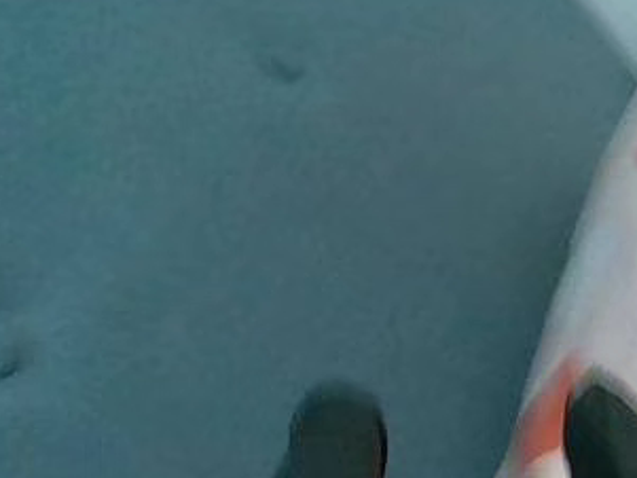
How much more distant from the viewpoint is the spot at (x=434, y=276) than the spot at (x=295, y=468)? Round it.
Answer: Roughly 11 inches
I need to know which of the spot at (x=5, y=261) and the spot at (x=191, y=138) is farther from the camera.
Answer: The spot at (x=191, y=138)
Can you measure the spot at (x=411, y=7) to the spot at (x=542, y=375)? Round it.
Answer: Roughly 11 inches
The spot at (x=542, y=375) vs the spot at (x=280, y=286): is the first one nearer the camera? True or false?
Answer: True
Work out how far the spot at (x=411, y=7) is from the camera's viewpoint. Round it.
Answer: Roughly 19 inches
